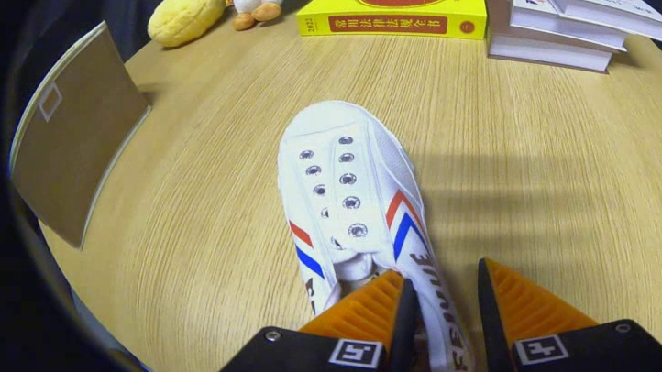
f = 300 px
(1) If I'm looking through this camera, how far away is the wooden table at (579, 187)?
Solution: 16.4cm
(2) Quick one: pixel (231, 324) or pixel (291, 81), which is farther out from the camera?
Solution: pixel (291, 81)
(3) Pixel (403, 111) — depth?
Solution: 25.0cm
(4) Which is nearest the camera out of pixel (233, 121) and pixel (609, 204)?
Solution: pixel (609, 204)
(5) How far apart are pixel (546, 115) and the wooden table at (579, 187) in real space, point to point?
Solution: 8.8cm
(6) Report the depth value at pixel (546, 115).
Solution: 20.7cm
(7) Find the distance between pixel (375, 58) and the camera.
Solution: 31.0cm
